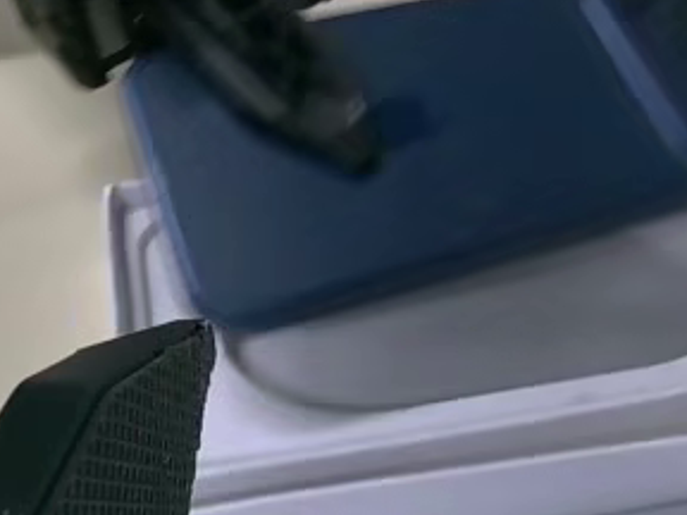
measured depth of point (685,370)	22.8 cm
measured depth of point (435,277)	21.2 cm
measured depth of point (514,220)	21.4 cm
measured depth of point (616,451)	20.2 cm
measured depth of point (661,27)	24.7 cm
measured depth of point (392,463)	21.7 cm
